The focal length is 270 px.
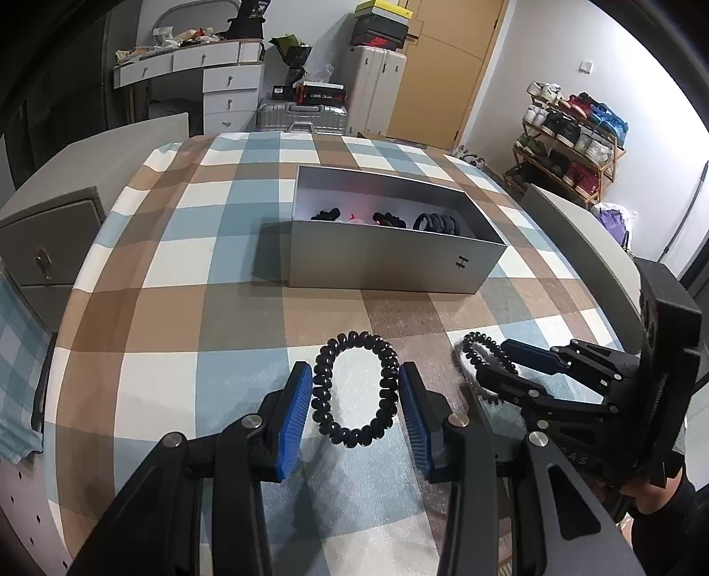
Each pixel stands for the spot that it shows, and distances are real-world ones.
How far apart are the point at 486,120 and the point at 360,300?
98.42 inches

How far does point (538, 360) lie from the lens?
6.96 inches

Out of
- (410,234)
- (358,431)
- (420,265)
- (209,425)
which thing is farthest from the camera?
(420,265)

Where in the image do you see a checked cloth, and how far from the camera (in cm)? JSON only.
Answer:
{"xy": [186, 248], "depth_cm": 21.8}

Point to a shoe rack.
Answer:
[572,142]

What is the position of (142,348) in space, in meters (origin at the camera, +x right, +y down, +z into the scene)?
(-0.152, 0.033, 0.150)

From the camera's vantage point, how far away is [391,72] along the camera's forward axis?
116.0 centimetres

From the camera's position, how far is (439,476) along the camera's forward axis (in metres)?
0.064

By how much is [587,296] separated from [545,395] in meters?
0.331

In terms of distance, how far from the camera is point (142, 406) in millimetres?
126

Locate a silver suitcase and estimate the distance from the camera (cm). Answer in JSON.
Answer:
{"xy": [301, 116], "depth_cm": 114.2}

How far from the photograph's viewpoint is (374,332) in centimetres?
20.3

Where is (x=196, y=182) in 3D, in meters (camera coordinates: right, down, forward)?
(-0.213, -0.161, 0.295)

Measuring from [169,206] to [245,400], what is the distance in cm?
25.4

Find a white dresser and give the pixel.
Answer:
(222,84)

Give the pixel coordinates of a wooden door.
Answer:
[448,67]

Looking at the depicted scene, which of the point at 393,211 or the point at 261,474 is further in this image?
the point at 393,211

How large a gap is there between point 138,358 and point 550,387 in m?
0.343

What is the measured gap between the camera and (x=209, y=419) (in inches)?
5.37

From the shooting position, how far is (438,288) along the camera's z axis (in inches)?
9.50

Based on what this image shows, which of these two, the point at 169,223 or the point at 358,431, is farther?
the point at 169,223

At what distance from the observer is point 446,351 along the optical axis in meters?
0.205
